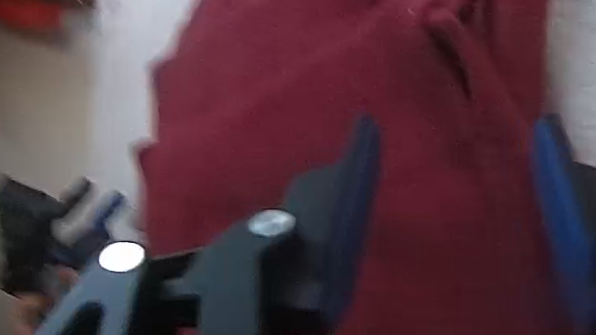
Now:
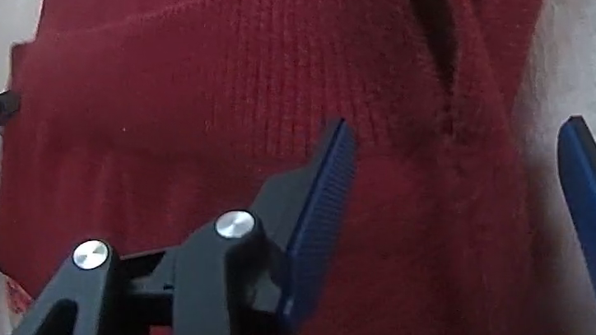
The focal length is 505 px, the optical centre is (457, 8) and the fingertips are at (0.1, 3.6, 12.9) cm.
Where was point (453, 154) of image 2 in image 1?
[485, 161]
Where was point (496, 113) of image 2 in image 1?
[513, 123]
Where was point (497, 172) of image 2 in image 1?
[519, 169]
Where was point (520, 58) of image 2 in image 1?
[537, 70]
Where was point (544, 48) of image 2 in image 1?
[558, 56]
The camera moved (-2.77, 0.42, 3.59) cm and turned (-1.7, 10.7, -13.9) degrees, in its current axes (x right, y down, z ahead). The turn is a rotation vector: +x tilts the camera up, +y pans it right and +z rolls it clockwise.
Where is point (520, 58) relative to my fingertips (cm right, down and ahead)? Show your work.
Same point in image 1: (537, 70)
Lens distortion: small
Corrected for the turn = (537, 70) rotated by (1.7, -10.7, 13.9) degrees = (428, 60)
Shift in x = 428 - 520 = -92 px
Pixels from centre = 428 - 457 = -29 px
Depth = (focal length × move right - pixels from centre × move ahead) / shift = (505 × (-2.77) - (-29) × 3.59) / (-92) = (-1398.85 - (-104.11)) / (-92) = -1294.74 / (-92) = 14.1 cm
Right of the camera = (x - centre x) × depth / focal length = (520 - 457) × 14.1 / 505 = 1.8 cm
Down from the camera = (y - centre y) × depth / focal length = (58 - 8) × 14.1 / 505 = 1.4 cm
From the fingertips = (right, down, depth) - fingertips = (1.8, 1.4, 14.1) - (0.1, 3.6, 12.9) = (1.7, -2.2, 1.2) cm
Between the fingers? no
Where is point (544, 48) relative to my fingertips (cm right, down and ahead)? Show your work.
Same point in image 1: (558, 56)
Lens distortion: small
Corrected for the turn = (558, 56) rotated by (1.7, -10.7, 13.9) degrees = (451, 51)
Shift in x = 451 - 544 = -93 px
Pixels from centre = 451 - 457 = -6 px
Depth = (focal length × move right - pixels from centre × move ahead) / shift = (505 × (-2.77) - (-6) × 3.59) / (-93) = (-1398.85 - (-21.54)) / (-93) = -1377.31 / (-93) = 14.8 cm
Right of the camera = (x - centre x) × depth / focal length = (544 - 457) × 14.8 / 505 = 2.5 cm
Down from the camera = (y - centre y) × depth / focal length = (48 - 8) × 14.8 / 505 = 1.2 cm
From the fingertips = (right, down, depth) - fingertips = (2.5, 1.2, 14.8) - (0.1, 3.6, 12.9) = (2.4, -2.4, 1.9) cm
Between the fingers? no
